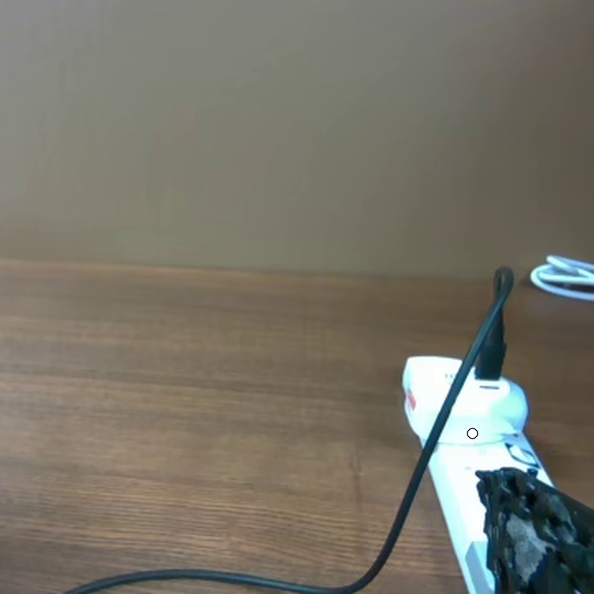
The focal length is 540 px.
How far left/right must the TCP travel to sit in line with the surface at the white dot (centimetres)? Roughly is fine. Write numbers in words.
Right fifteen centimetres

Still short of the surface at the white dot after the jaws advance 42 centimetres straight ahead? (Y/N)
N

